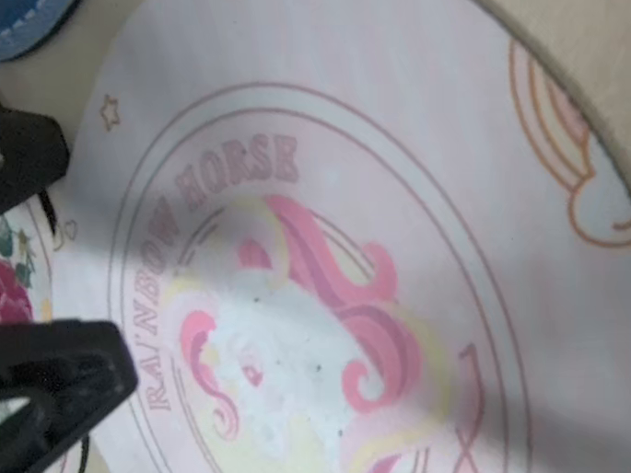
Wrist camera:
In this image, the depth of the pink unicorn coaster located at [387, 343] is roughly 13cm.
Given the spot at pixel [512, 287] and the spot at pixel [227, 283], the farther one from the lens is the spot at pixel [227, 283].
The distance from the pink unicorn coaster located at [387, 343] to the spot at pixel [206, 28] is 8cm.
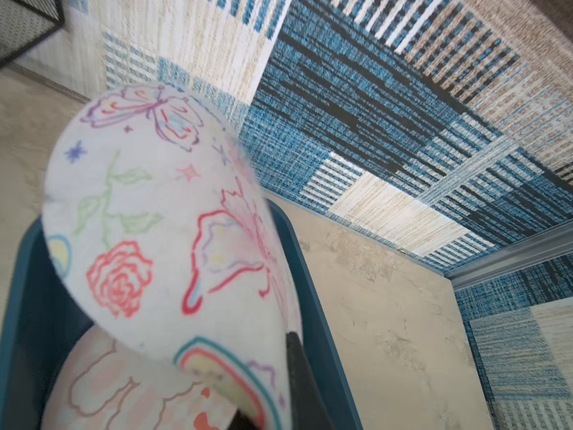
In this image, the depth of the spot at pixel [527, 258] is roughly 48cm.
Given the spot at pixel [358, 155] and the spot at pixel [385, 231], the farther one from the lens is the spot at pixel [385, 231].
The distance from the spot at pixel [524, 343] to the spot at pixel [385, 231] is 29cm.
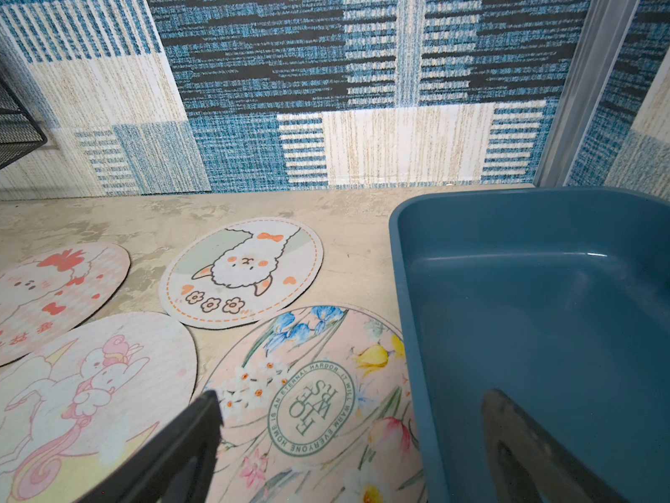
In this image, the depth of the storage box located at [563, 305] is roughly 24cm.
Given the spot at pixel [280, 237] and the spot at pixel [276, 278], the farther one from the lens is the spot at pixel [280, 237].
The distance from the storage box located at [563, 305] to the spot at pixel [276, 278] is 28cm.
